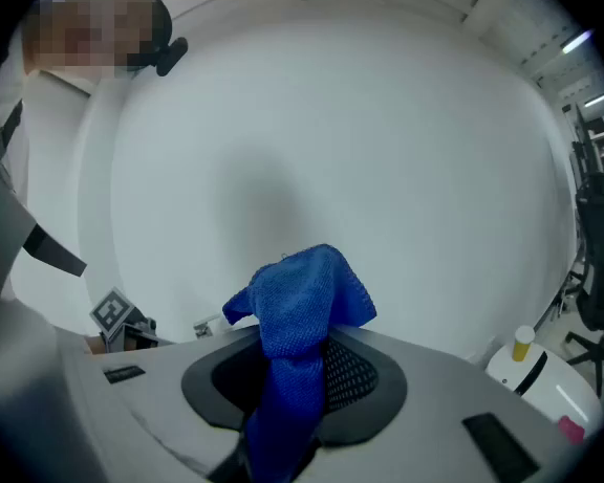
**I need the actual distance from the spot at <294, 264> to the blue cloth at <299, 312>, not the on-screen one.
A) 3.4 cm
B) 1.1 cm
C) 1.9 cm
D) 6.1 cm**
A) 3.4 cm

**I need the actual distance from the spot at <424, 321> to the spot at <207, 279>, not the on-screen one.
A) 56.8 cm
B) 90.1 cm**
B) 90.1 cm

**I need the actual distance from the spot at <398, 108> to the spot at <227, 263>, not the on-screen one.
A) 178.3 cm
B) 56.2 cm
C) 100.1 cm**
C) 100.1 cm

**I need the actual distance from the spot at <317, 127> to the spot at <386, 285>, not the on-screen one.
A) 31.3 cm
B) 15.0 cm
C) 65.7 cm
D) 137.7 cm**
C) 65.7 cm

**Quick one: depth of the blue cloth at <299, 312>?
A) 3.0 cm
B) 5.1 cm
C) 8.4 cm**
C) 8.4 cm

